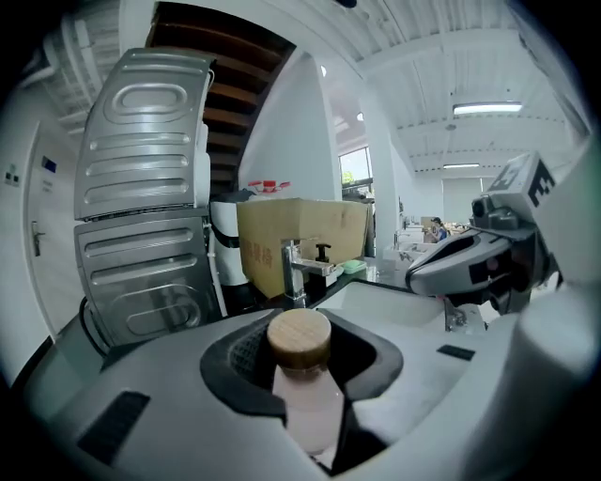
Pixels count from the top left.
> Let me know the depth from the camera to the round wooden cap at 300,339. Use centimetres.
6.9
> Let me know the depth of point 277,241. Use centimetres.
50.7
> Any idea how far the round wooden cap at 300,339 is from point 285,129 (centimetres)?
160.4
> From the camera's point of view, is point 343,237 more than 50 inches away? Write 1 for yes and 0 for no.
0
